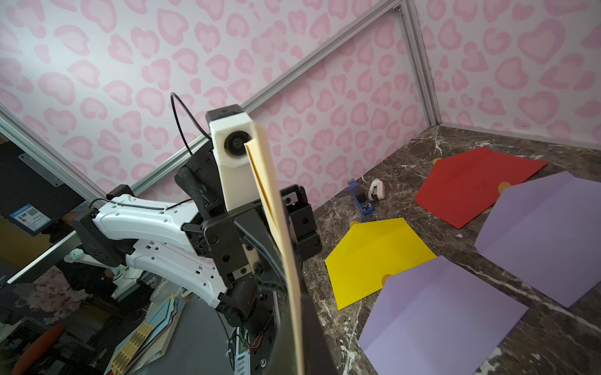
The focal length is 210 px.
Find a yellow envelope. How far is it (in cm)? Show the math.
Pixel: (380, 247)
Endpoints: (329, 278), (412, 230)
Span in the image = sqrt((412 - 329)^2 + (278 - 230)^2) = 96 px
True span ≈ 21.9 cm
Distance from the camera = focal length * true span / span in the image = 210 * 21.9 / 96 = 47.9 cm
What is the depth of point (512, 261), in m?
0.341
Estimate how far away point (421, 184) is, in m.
0.568
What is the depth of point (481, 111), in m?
0.600
